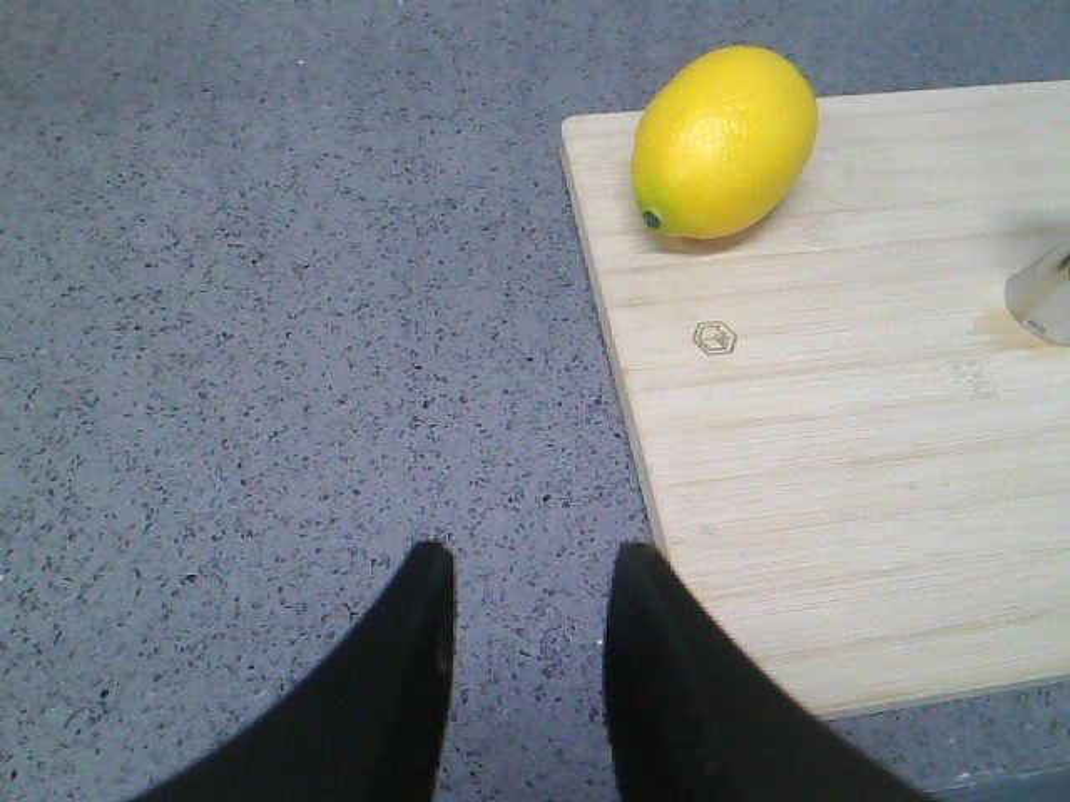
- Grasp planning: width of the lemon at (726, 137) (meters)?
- roughly 0.083 m
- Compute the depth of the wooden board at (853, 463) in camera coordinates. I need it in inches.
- That's 11.9 in.
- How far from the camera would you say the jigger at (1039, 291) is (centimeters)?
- Its depth is about 33.3 cm.
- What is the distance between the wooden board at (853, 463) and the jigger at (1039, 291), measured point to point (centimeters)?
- Around 11.2 cm, point to point.
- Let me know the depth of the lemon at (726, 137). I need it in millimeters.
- I'd say 313 mm.
